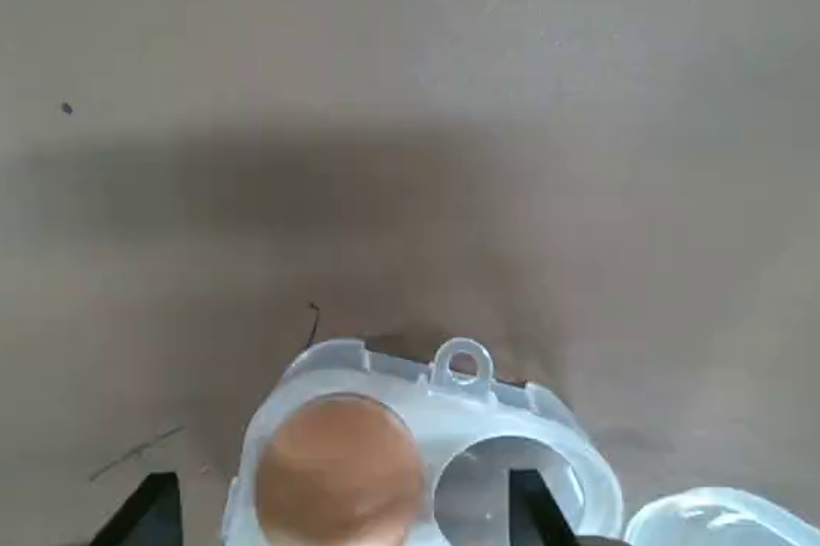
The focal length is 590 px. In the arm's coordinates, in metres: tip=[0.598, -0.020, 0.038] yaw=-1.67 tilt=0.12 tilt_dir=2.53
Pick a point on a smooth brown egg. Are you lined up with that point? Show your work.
Smooth brown egg: pixel (338, 484)
Where the gripper would land: (349, 476)
Error right in the image ≈ -0.001 m
Error up in the image ≈ 0.009 m
Image right, in the arm's axes = (cos(yaw), sin(yaw)) = (cos(-1.67), sin(-1.67)) = (-0.099, -0.995)
Image up, in the arm's axes = (-sin(yaw), cos(yaw)) = (0.995, -0.099)
Move = error right × image right + error up × image up = -0.001 × (-0.099, -0.995) + 0.009 × (0.995, -0.099) = (0.009, 0.000) m
Target = tip + move = (0.598, -0.020) + (0.009, 0.000) = (0.607, -0.020) m
Distance to move = √(0.009² + 0.000²) = 0.009 m
Lined up (within 0.02 m)? 0.009 < 0.02, so yes
